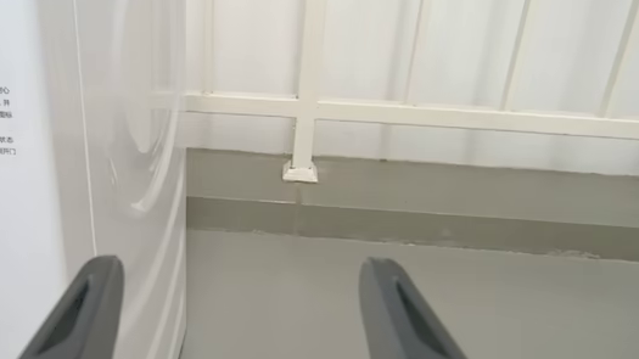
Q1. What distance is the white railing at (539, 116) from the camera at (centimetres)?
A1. roughly 119.5 centimetres

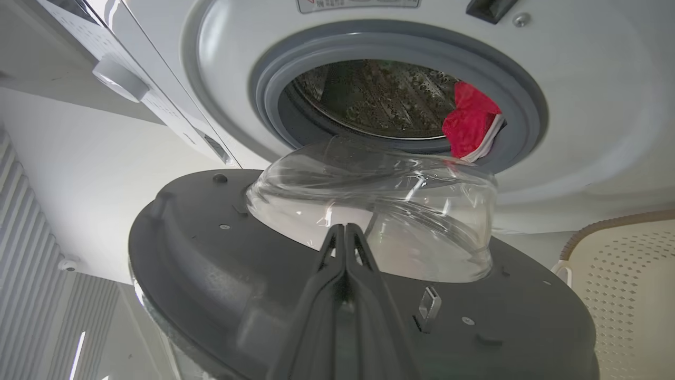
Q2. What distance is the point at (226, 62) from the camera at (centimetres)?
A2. roughly 23.9 centimetres

